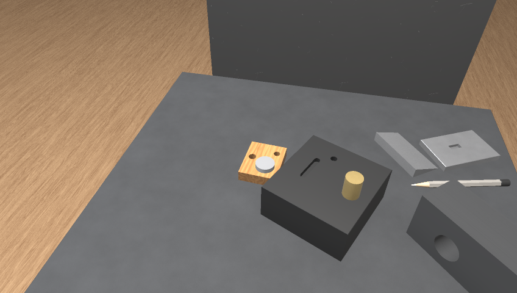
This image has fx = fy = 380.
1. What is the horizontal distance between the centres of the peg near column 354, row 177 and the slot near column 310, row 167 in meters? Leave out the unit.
0.064
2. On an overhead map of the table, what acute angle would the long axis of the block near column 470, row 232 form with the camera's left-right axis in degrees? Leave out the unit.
60
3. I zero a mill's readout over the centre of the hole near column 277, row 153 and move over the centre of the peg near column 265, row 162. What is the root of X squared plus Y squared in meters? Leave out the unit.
0.033
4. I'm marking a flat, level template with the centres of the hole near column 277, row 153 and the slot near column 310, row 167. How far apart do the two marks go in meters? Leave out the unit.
0.078
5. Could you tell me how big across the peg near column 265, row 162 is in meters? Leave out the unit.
0.028
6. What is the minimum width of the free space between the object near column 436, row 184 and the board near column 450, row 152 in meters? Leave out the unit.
0.025
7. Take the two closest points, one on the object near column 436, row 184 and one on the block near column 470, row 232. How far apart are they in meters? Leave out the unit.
0.047
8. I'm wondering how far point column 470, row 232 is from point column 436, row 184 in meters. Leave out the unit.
0.146
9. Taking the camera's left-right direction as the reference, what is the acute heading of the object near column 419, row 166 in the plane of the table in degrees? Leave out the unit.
66
